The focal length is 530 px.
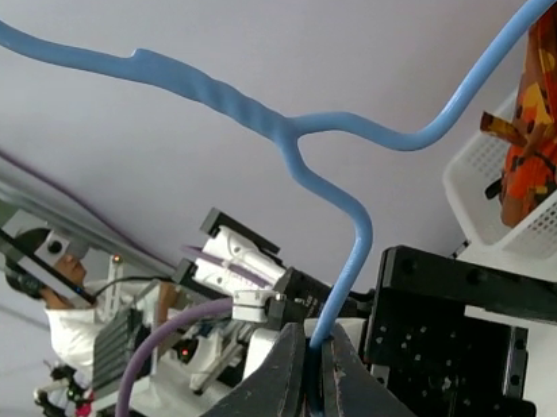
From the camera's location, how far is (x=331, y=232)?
993mm

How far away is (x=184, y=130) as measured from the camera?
0.899 metres

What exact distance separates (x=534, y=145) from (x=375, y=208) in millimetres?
349

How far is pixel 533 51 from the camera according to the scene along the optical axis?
0.627 meters

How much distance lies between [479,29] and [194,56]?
444 millimetres

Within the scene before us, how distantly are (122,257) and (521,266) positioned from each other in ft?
2.277

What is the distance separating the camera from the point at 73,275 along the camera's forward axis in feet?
3.155

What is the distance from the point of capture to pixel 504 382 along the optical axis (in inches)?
10.47

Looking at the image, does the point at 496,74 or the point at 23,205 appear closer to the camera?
the point at 496,74

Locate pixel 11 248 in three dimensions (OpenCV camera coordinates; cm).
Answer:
(-42.4, 6.6, 88.0)

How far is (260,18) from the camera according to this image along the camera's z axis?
82.1 centimetres

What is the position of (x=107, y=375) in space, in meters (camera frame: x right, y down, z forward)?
(-0.351, 0.346, 1.096)

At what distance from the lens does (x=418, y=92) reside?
2.861 ft

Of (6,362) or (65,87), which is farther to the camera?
(6,362)

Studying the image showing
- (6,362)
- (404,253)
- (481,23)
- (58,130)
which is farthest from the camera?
(6,362)

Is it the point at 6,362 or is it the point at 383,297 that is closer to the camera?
the point at 383,297

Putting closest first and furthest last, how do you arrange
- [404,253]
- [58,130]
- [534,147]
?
[404,253] < [534,147] < [58,130]

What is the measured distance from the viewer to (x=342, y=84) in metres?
0.866

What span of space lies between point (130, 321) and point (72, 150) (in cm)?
33.3

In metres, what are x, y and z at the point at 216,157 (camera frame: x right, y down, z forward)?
(-0.102, -0.085, 0.922)

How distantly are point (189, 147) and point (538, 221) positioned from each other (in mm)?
558

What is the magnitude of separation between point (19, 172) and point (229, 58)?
1.324ft

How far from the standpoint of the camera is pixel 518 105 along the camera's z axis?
2.530 ft
